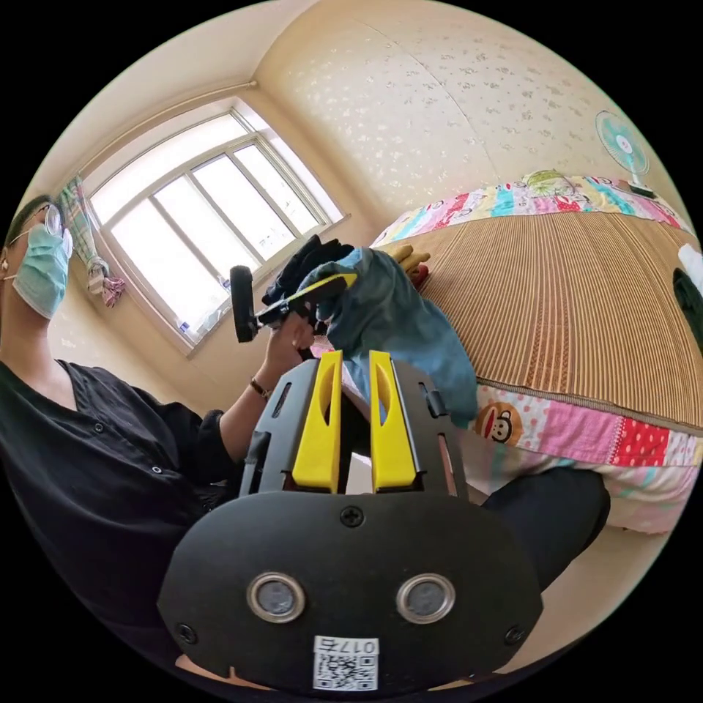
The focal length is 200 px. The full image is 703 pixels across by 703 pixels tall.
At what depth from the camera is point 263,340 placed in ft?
4.885

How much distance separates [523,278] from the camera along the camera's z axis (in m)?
0.356

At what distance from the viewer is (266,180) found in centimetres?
144.7

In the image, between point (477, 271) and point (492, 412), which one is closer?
point (492, 412)

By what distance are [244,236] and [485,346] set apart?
72.35 inches

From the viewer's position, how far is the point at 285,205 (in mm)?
1599

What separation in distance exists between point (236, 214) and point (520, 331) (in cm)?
202.7

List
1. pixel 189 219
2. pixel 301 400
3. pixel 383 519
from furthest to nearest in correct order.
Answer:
1. pixel 189 219
2. pixel 301 400
3. pixel 383 519

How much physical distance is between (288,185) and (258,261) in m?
0.948

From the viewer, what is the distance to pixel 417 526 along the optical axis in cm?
4.1

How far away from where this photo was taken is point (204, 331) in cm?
129.8

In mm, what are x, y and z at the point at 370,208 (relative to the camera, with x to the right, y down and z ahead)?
(212, -1532, 1783)

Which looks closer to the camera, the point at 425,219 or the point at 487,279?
the point at 487,279

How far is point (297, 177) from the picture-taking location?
153.7cm

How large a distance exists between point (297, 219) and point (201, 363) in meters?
1.563

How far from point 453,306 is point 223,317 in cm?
147.7

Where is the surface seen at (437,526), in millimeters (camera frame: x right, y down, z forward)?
(23, 44, 40)

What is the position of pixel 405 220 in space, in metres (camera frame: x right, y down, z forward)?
(0.443, -1.099, 1.407)

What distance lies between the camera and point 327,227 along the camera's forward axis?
5.493 ft

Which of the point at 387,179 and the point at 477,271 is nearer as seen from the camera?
the point at 477,271

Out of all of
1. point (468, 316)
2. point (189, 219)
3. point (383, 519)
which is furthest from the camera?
point (189, 219)

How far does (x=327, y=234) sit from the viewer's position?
1.699 metres

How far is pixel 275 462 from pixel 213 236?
75.37 inches
